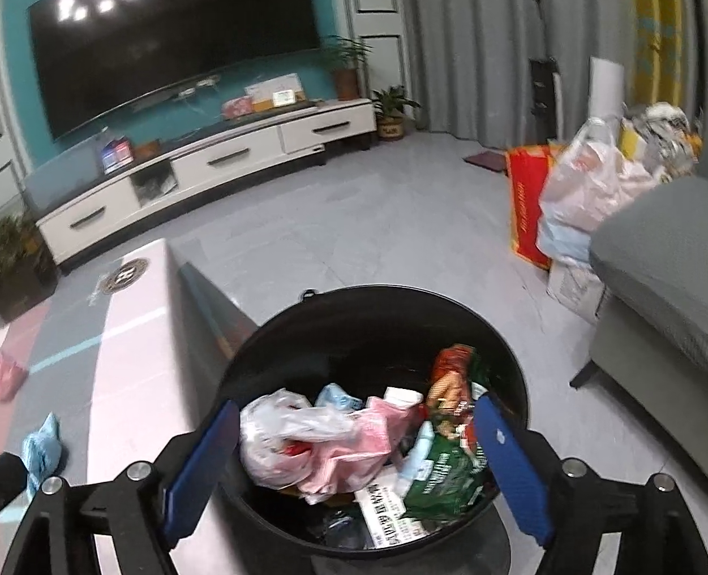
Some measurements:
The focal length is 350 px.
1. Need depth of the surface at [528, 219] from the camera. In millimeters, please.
945 mm
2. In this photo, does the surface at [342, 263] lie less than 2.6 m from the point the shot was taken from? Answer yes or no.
Yes
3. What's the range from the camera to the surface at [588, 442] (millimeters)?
532 mm
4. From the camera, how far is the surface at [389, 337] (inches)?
12.9 in
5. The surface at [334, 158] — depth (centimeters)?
205.9 cm
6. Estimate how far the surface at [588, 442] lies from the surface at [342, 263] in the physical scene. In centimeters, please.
87.5 cm
